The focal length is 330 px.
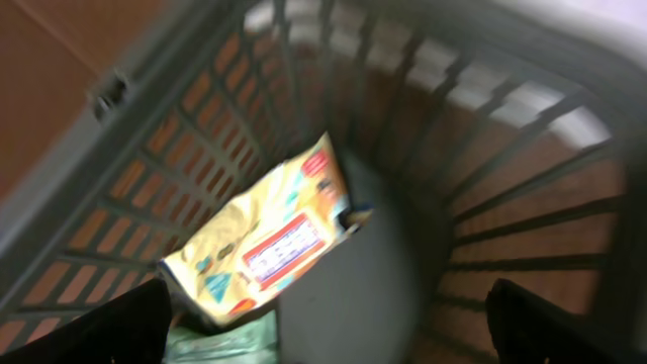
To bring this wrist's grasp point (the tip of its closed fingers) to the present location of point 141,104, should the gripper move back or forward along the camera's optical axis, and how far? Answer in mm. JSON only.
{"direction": "forward", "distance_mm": 92}

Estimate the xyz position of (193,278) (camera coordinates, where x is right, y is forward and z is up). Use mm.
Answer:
(-120, 298, -87)

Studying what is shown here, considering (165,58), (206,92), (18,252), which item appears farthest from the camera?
(206,92)

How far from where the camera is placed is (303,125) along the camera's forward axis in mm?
382

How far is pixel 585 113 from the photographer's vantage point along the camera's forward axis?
0.209 metres

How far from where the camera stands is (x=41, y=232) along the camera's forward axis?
16.6 cm

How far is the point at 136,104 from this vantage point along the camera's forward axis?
0.610ft

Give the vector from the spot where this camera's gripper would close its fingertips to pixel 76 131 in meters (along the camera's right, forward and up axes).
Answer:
(-0.129, 0.075, 0.060)

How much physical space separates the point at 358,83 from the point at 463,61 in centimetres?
10.3

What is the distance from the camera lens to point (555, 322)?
0.225 feet

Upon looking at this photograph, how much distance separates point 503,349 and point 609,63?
0.643 ft

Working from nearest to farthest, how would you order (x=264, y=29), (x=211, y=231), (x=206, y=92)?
1. (x=206, y=92)
2. (x=264, y=29)
3. (x=211, y=231)

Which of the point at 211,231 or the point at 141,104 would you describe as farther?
the point at 211,231

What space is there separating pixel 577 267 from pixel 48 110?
1.618 feet

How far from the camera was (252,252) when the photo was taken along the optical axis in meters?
0.337

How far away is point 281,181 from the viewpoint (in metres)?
0.349

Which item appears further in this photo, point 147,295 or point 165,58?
point 165,58

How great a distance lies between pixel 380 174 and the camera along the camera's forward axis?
0.418 meters

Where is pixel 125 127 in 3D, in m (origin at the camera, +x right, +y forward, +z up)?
(-0.113, 0.185, 0.031)

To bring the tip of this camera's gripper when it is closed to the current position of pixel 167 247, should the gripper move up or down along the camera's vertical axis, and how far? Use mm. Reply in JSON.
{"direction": "down", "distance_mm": 21}

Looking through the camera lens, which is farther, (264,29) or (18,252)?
(264,29)

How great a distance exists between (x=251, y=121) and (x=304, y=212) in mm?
109

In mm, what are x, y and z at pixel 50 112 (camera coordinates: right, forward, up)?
(-291, 343, 74)

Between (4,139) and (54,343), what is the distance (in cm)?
38.7

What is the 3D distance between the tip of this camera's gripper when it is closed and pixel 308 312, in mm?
299

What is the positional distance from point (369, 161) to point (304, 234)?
0.133 meters

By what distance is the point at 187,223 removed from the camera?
0.943ft
